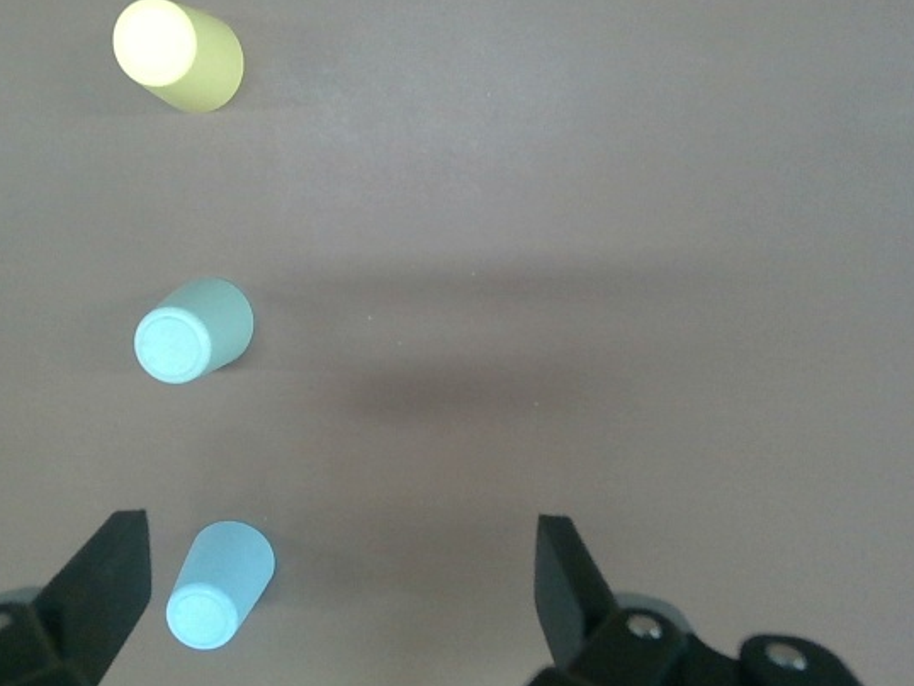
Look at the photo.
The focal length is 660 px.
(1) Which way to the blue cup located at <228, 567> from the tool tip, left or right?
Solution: left
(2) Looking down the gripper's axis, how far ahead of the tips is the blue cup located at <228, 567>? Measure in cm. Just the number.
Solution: 34.3
